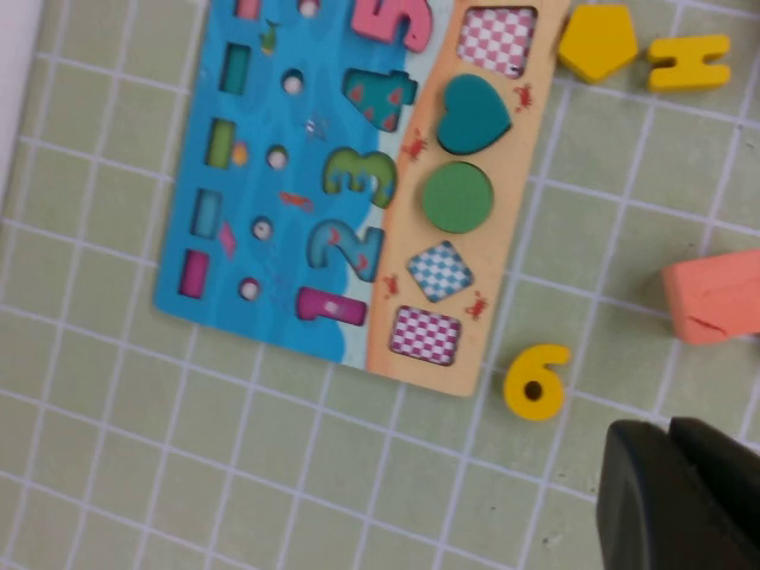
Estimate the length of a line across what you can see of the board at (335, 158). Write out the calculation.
Physical size ≈ 18.1 cm
Edge pixels: (187, 125), (519, 199)
Apparent size = sqrt((519 - 187)^2 + (199 - 125)^2) = 340 px
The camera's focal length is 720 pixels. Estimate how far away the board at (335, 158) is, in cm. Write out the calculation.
Depth = focal length * physical size / apparent size = 720 * 18.1 / 340 = 38.3 cm
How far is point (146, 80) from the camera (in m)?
0.40
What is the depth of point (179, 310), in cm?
39.3
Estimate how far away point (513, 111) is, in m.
0.35
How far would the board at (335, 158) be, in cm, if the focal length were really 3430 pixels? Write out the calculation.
Depth = focal length * physical size / apparent size = 3430 * 18.1 / 340 = 182.6 cm
